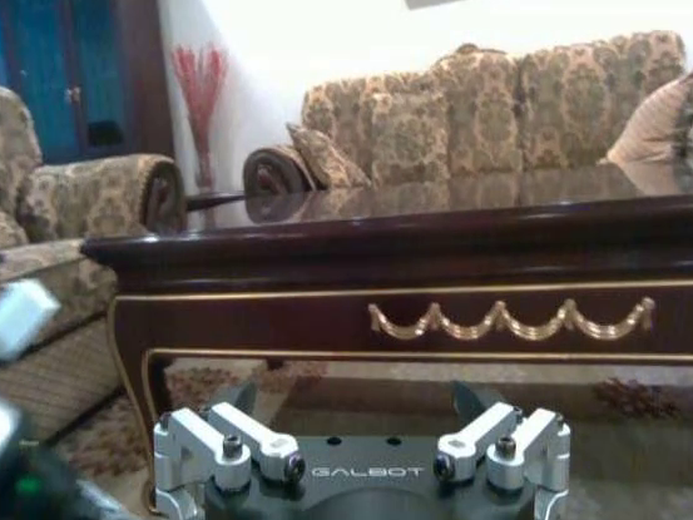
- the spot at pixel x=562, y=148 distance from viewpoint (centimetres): 211.4
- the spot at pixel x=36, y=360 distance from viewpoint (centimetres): 111.7
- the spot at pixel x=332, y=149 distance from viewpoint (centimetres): 209.8
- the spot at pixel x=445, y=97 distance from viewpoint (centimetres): 227.1
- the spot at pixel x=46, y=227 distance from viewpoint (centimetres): 156.1
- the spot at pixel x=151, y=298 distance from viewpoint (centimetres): 85.9
